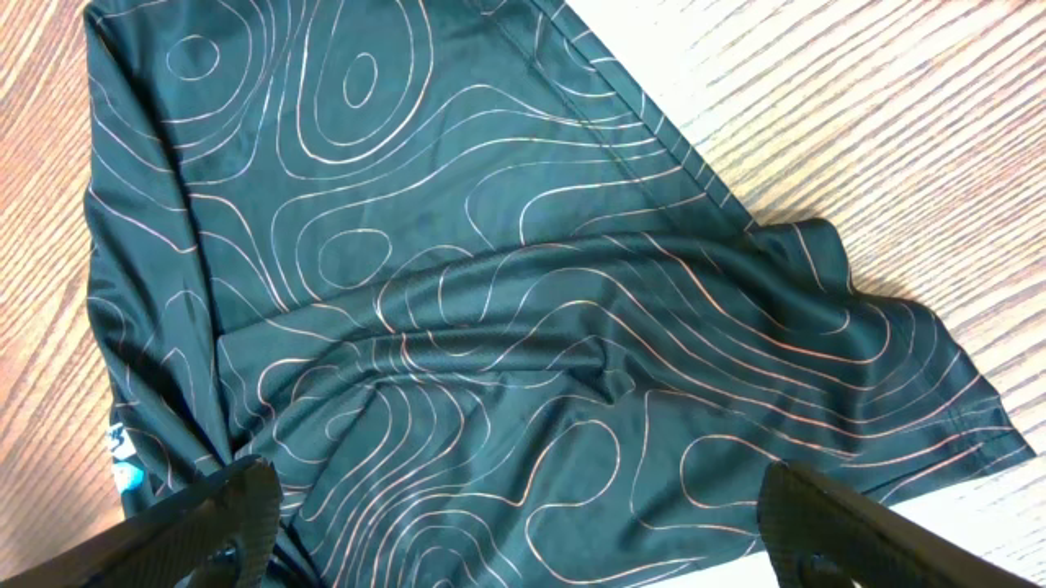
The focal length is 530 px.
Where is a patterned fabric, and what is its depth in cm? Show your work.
Location: (448, 296)
Opposite edges: (90, 293), (860, 293)
Apparent span = 860 - 90 = 770 px
Actual span ≈ 40.7 cm
Depth = focal length × actual span / apparent span = 530 × 40.7 / 770 = 28.0 cm
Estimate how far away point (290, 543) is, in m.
0.317
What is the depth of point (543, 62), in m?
0.232
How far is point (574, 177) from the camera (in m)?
0.240
